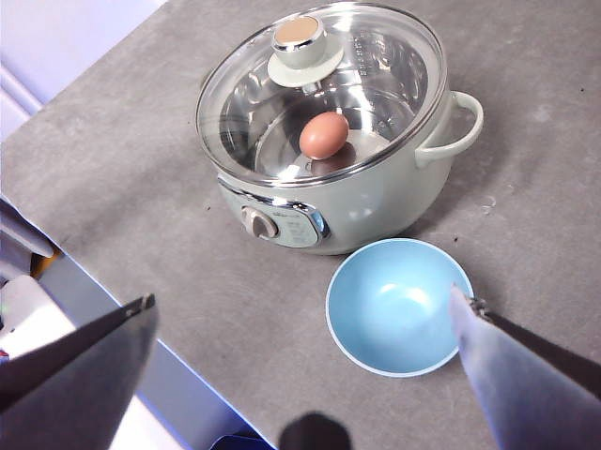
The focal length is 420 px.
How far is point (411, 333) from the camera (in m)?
0.376
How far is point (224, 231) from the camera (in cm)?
51.0
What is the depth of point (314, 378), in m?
0.387
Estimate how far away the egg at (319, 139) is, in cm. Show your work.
Physical span ≈ 5.5 cm
Edges: (305, 154), (343, 116)
Apparent span = √((343 − 305)² + (154 − 116)²) = 54 px
Distance from the camera = focal length × physical span / apparent span = 420 × 5.5 / 54 = 42.8 cm
